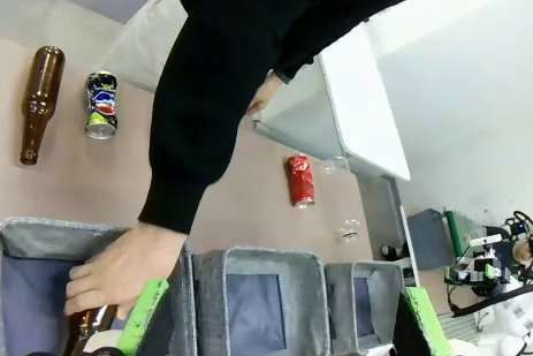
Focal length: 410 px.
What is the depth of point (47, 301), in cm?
49.6
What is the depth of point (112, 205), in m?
0.621
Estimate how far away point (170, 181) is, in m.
0.466
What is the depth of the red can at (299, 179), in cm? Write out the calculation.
Real span ≈ 11.9 cm
Edge pixels: (296, 156), (303, 206)
Span in pixels = √((303 − 296)² + (206 − 156)²) = 50 px
Distance from the camera = focal length × real span ÷ span in pixels = 410 × 11.9 ÷ 50 = 97.6 cm
